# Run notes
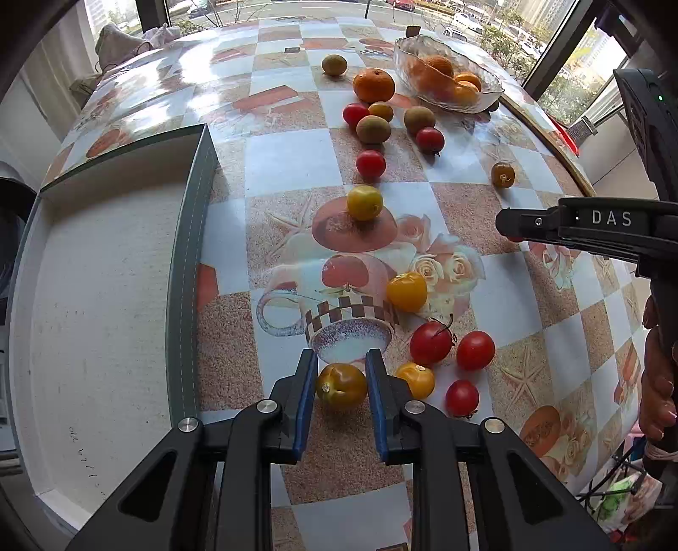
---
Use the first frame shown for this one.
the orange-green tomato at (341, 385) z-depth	4.2 inches
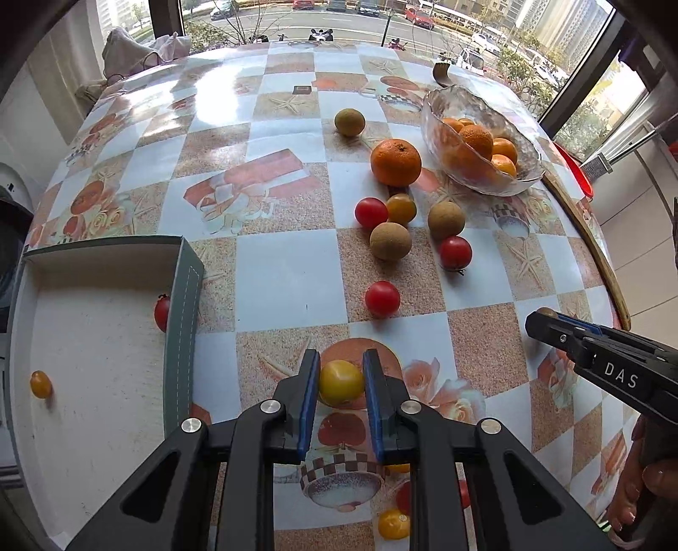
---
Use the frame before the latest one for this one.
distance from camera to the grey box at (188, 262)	4.7 inches
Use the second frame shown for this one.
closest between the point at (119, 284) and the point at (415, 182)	The point at (119, 284)
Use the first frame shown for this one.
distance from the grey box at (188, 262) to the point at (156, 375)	2.6 inches
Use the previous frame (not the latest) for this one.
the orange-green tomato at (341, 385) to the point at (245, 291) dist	2.9 inches
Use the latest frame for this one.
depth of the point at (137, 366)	4.8 inches
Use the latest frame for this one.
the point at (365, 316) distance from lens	6.1 inches
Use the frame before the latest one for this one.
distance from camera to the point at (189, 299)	4.7 inches
